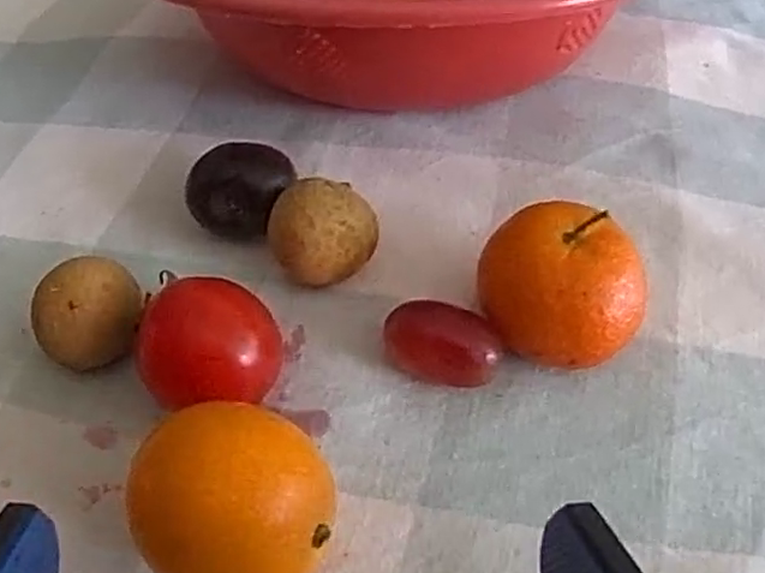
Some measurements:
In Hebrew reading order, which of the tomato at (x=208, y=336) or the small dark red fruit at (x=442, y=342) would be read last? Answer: the tomato
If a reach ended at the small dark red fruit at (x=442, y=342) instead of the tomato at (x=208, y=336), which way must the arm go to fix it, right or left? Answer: left
